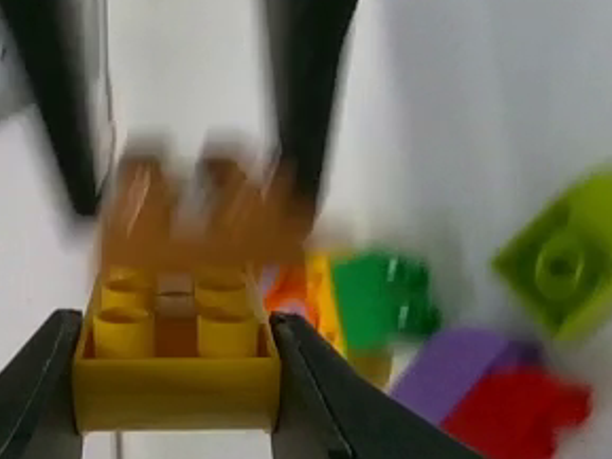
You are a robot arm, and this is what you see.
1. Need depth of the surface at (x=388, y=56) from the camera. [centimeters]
32.6
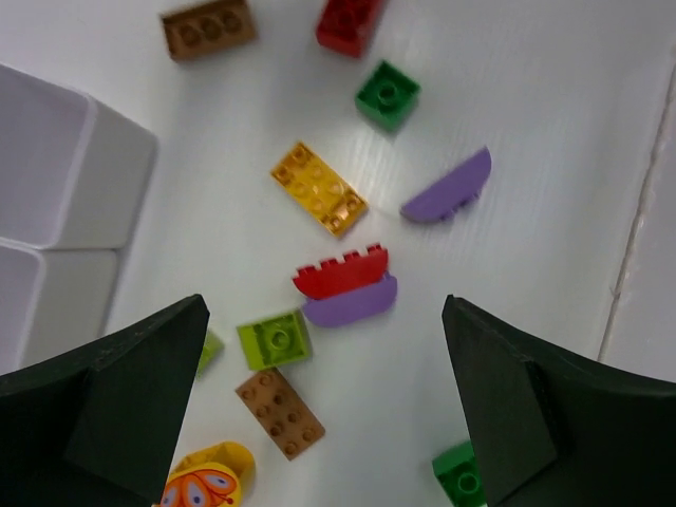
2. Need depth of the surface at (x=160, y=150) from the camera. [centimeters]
30.5
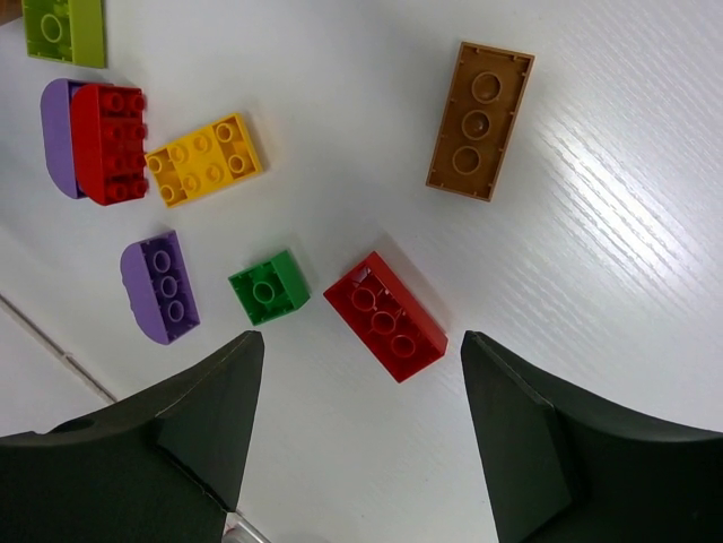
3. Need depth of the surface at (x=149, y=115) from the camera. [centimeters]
25.4
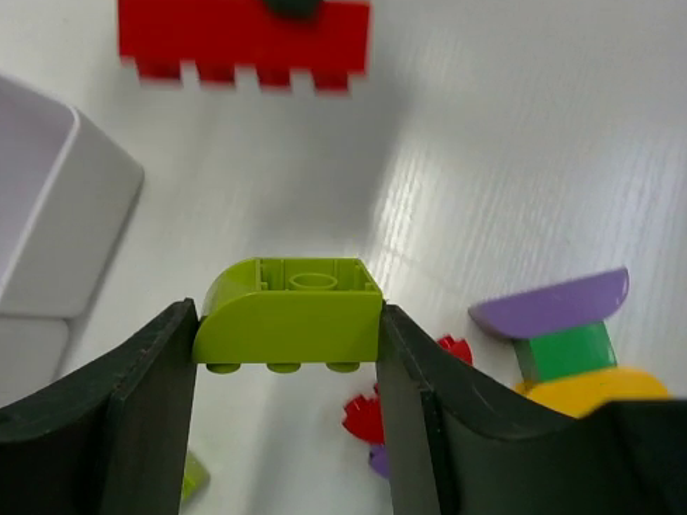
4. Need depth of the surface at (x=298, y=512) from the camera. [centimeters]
25.9
